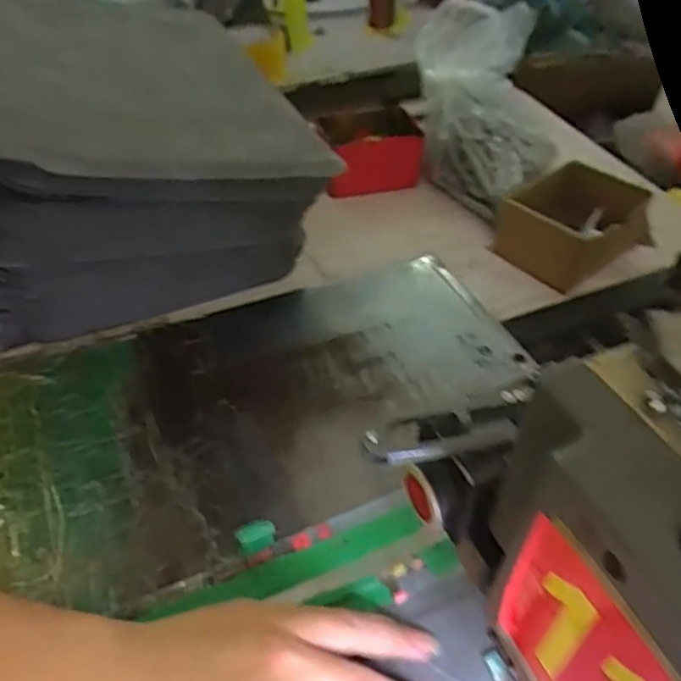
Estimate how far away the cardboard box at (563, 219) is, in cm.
61.5
